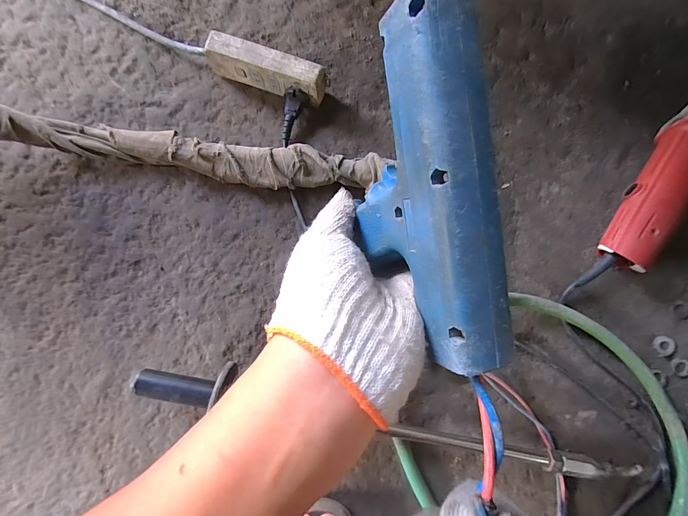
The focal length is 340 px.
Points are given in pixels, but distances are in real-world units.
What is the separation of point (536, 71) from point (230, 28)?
17.66 inches

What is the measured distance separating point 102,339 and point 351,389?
423 millimetres

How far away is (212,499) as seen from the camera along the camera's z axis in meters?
0.140

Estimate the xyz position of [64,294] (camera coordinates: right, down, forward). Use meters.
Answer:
(-0.357, 0.046, 0.436)

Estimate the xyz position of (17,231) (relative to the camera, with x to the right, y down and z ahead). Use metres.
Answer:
(-0.424, -0.035, 0.443)

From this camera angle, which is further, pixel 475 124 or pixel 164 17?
pixel 164 17

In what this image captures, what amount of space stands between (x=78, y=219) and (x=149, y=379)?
0.787 feet

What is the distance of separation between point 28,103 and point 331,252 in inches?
22.10

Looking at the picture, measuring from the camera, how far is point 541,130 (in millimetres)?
478

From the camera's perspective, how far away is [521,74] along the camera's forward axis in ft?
1.625

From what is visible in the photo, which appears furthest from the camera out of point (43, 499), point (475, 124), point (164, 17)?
point (164, 17)

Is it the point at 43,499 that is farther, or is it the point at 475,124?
the point at 43,499

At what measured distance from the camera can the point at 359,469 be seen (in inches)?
16.42

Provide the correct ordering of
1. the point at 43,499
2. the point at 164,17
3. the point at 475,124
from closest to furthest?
the point at 475,124, the point at 43,499, the point at 164,17

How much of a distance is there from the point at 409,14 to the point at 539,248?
39.9 centimetres

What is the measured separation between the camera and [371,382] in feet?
0.481

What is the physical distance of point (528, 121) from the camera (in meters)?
0.479

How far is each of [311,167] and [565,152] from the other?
0.355 metres

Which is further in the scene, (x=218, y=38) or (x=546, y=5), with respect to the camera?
(x=546, y=5)

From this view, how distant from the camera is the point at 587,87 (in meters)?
0.496

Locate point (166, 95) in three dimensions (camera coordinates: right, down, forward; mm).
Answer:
(-249, -228, 477)

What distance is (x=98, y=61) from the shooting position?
1.580 feet

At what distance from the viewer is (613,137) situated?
0.483 m
